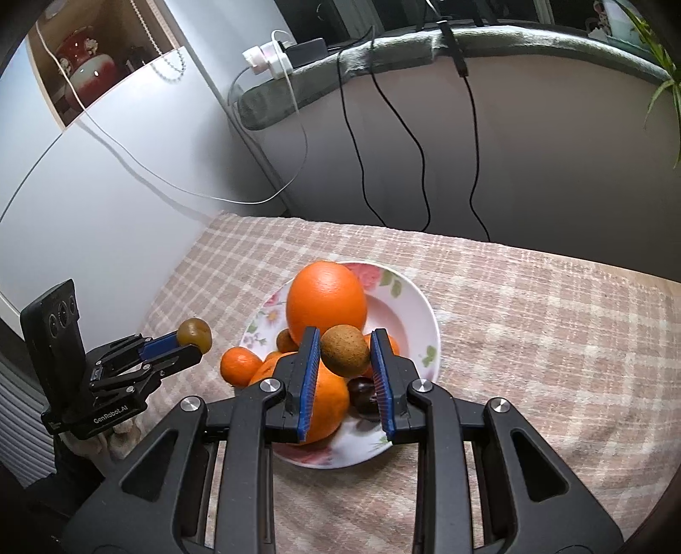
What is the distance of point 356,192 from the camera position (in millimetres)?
485

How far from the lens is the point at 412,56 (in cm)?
22.5

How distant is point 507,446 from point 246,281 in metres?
0.346

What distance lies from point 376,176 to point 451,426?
1.364ft

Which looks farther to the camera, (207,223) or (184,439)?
(207,223)

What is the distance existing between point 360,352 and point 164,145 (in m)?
0.538

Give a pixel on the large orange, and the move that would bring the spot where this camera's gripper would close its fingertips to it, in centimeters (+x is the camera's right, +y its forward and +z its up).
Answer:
(327, 301), offset (-1.2, 5.7, 1.4)

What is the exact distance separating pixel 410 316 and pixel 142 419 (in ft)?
1.282

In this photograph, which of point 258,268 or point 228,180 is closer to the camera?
point 258,268

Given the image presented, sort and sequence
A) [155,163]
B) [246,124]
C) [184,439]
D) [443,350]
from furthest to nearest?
[246,124] → [155,163] → [443,350] → [184,439]

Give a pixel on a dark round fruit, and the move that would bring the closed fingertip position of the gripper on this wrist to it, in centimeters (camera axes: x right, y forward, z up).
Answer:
[362, 394], offset (1.2, 3.3, -4.8)

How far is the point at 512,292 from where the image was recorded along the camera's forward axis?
196 mm

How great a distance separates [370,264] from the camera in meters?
0.234

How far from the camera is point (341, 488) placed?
0.146 m

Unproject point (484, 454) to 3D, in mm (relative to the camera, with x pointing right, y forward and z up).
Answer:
(44, 57, -57)

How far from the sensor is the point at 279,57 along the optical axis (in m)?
0.303

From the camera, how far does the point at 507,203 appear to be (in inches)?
12.39

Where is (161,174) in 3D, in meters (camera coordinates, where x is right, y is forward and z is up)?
(-0.360, 0.408, 0.189)

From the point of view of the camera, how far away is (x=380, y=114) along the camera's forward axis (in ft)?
1.047

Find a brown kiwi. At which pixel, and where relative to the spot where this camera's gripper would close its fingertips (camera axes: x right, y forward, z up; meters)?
(345, 350), offset (0.000, -0.012, -0.001)

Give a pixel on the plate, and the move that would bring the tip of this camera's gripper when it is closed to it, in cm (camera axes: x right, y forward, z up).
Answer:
(419, 311), offset (5.7, 6.2, 0.5)

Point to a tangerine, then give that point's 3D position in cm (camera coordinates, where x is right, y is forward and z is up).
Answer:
(239, 365), at (-8.0, 18.5, -7.5)
